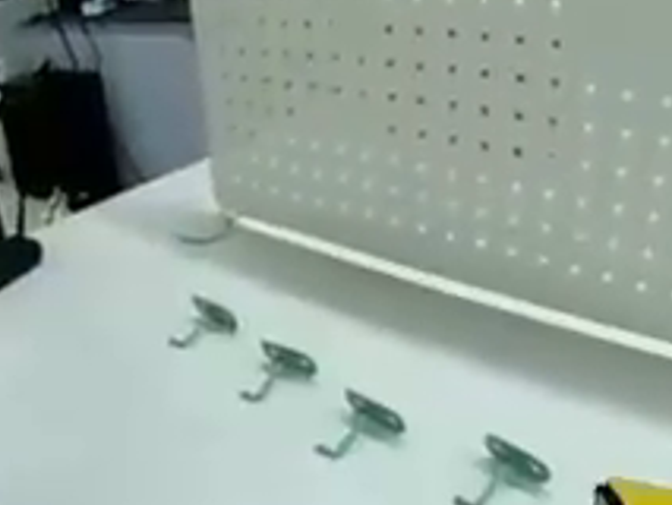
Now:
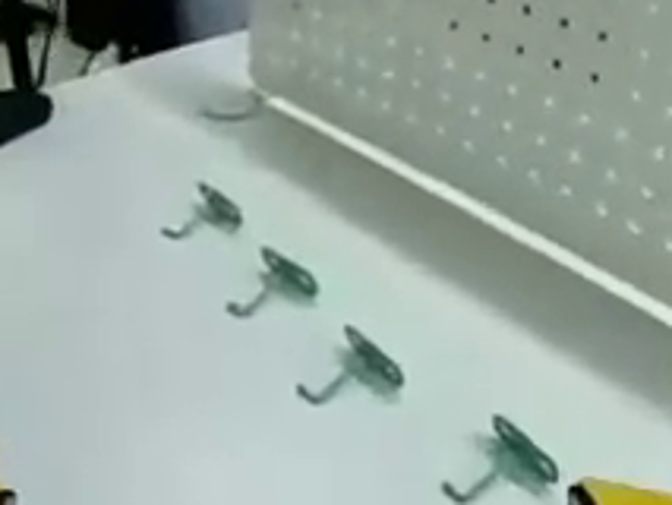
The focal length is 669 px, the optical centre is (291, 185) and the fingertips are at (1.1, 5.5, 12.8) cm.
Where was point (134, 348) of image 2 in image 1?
[165, 440]
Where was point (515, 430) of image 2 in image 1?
[507, 445]
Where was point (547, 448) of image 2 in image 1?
[538, 455]
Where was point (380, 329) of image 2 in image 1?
[377, 389]
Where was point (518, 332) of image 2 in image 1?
[508, 378]
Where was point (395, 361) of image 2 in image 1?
[395, 412]
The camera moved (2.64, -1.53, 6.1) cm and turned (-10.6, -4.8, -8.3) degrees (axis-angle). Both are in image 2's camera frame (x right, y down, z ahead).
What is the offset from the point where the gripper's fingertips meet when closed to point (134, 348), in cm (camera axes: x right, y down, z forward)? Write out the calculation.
In image 1: (165, 440)
Lens distortion: large, but it has little effect on this depth
With the camera's turn undone = (165, 440) rotated by (10.6, 4.8, 8.3) degrees = (202, 289)
Parallax in x = 202 - 134 = 68 px
Pixels from centre = 202 - 291 = -89 px
Depth = (focal length * move right - pixels from centre * move ahead) / parallax = (669 * 2.64 - (-89) * 6.1) / 68 = (1766.16 - (-542.9)) / 68 = 2309.06 / 68 = 34.0 cm
Right of the camera ≈ -8.3 cm
Down from the camera ≈ 8.7 cm
From the fingertips = (right, down, depth) - fingertips = (-8.3, 8.7, 34.0) - (1.1, 5.5, 12.8) = (-9.4, 3.2, 21.2) cm
If I closed now, would that point be between the fingertips? no
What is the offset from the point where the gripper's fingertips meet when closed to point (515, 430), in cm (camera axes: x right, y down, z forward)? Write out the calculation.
In image 1: (507, 445)
Lens distortion: too large to triangulate
Depth ≈ 27.6 cm
Right of the camera ≈ 10.2 cm
Down from the camera ≈ 11.1 cm
From the fingertips = (right, down, depth) - fingertips = (10.2, 11.1, 27.6) - (1.1, 5.5, 12.8) = (9.1, 5.6, 14.8) cm
If I closed now, would that point be between the fingertips? no
